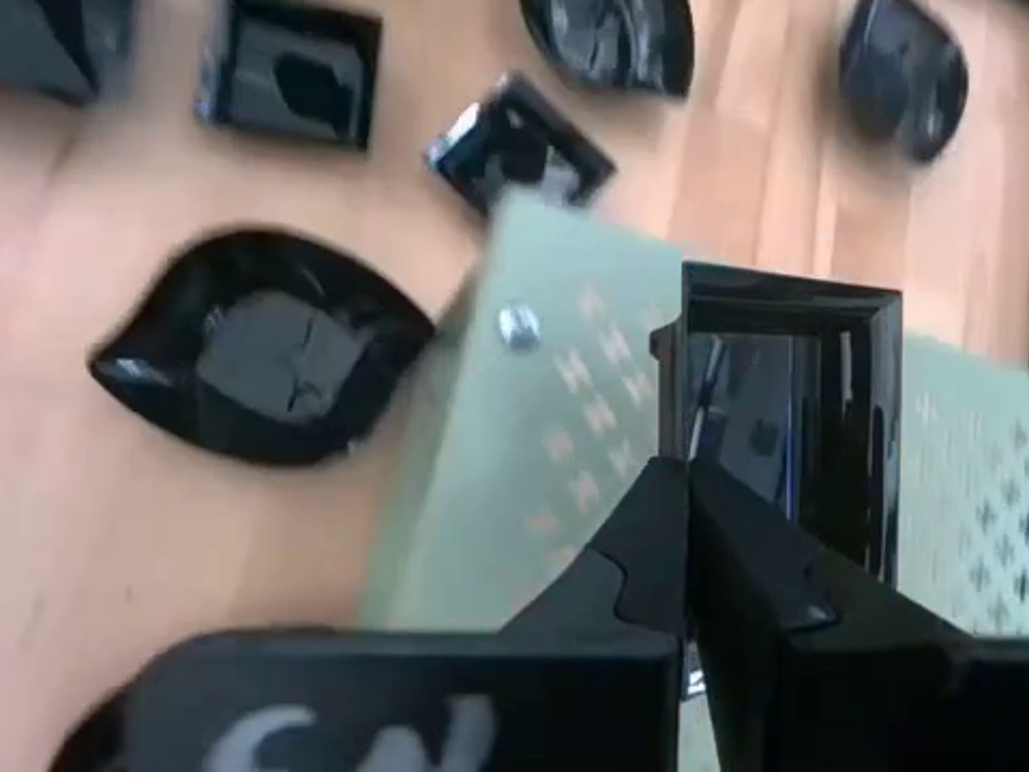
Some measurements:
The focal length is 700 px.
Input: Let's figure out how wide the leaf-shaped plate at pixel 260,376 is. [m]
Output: 0.089 m
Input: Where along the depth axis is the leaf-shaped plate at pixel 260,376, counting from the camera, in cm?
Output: 25.0 cm
